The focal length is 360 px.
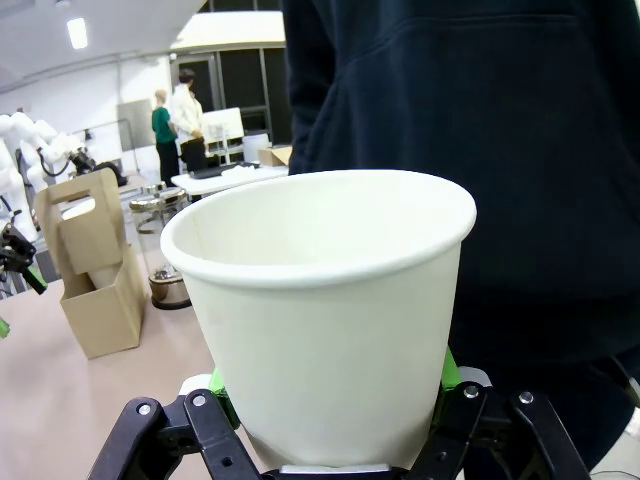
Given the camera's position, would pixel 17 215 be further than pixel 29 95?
No

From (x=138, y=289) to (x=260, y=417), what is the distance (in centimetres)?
52.1

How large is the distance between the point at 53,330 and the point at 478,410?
2.047 ft

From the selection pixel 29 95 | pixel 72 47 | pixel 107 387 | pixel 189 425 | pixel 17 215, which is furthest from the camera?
pixel 29 95

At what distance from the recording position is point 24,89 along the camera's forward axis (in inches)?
162.26

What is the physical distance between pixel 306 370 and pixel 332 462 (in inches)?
1.36

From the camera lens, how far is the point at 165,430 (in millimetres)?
83

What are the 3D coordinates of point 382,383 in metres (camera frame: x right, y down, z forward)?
(0.013, 0.029, 0.073)

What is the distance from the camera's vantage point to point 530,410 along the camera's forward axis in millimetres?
76

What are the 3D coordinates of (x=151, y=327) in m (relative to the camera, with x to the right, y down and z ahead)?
(-0.239, 0.114, 0.475)

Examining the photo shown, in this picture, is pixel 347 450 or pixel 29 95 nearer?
pixel 347 450

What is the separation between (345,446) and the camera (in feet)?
0.262

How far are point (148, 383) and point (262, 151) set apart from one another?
5.191 feet

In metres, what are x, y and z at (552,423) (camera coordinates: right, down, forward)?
(0.057, 0.043, 0.070)

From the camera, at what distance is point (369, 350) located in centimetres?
6.8

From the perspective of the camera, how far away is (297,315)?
0.206ft

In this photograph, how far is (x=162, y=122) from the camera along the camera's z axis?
3.979 meters

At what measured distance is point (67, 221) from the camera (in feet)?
1.394

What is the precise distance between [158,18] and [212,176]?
3.523 meters

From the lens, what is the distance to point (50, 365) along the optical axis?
389 mm

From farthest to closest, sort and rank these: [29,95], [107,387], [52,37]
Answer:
[29,95]
[52,37]
[107,387]

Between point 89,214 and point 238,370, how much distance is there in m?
0.473
